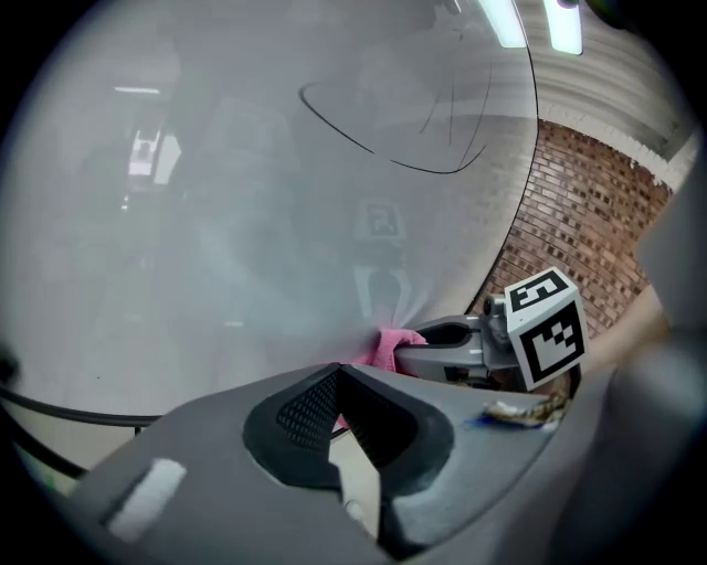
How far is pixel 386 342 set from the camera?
0.184 meters

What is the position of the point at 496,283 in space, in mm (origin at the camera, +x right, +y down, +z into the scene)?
(957, 13, 977)

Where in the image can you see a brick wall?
[586,211]

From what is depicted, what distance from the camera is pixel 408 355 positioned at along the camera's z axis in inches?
6.78

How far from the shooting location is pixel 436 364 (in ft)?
0.503

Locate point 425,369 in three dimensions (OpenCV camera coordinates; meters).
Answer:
(0.071, 0.095, 0.161)

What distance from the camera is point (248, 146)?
0.200ft

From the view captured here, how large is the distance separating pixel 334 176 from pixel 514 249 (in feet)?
4.395

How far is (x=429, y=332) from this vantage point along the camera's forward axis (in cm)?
21.6

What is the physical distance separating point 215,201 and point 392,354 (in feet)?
0.671

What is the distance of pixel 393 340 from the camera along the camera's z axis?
18.4 cm

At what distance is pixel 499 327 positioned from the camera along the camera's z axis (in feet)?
0.457

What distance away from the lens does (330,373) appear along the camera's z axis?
9.3 centimetres
